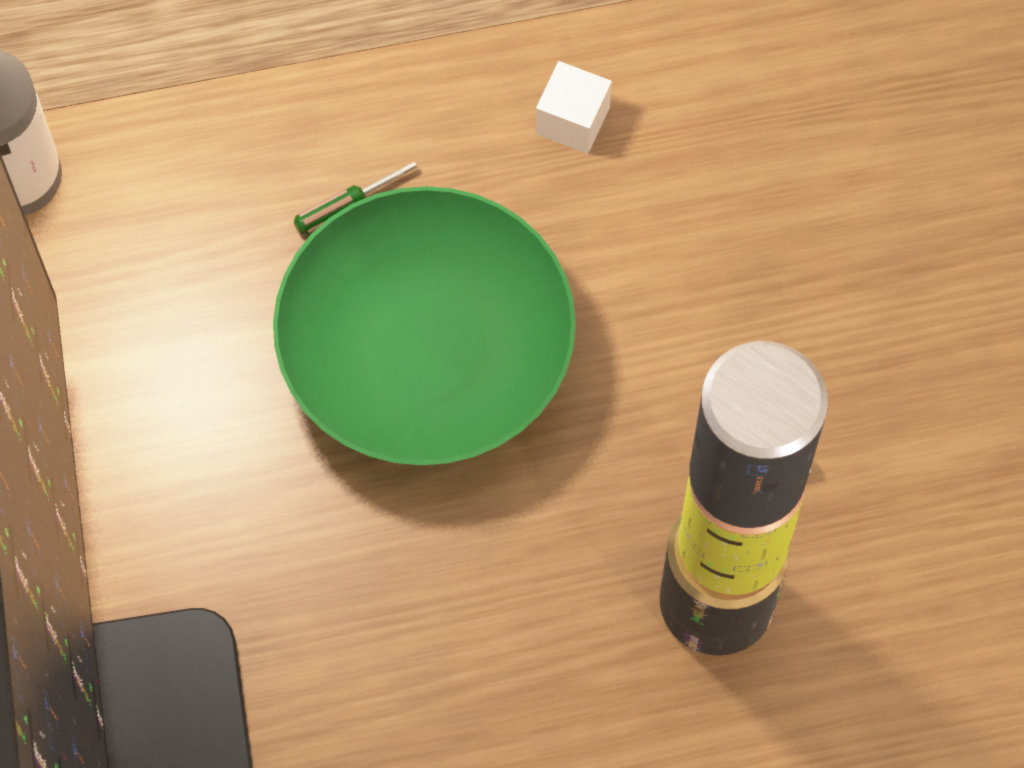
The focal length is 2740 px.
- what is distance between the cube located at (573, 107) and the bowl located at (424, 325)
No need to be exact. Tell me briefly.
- About 0.2 metres apart.
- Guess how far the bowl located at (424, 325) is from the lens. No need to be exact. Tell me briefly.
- Estimated at 1.8 metres.
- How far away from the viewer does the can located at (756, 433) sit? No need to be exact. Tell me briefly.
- Roughly 1.4 metres from the viewpoint.
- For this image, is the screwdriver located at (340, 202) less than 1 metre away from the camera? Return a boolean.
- false
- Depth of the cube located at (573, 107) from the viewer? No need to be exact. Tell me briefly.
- Maybe 1.9 metres.
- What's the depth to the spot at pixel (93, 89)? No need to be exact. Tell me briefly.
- 2.9 metres, roughly.
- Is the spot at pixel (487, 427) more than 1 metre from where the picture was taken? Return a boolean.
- true
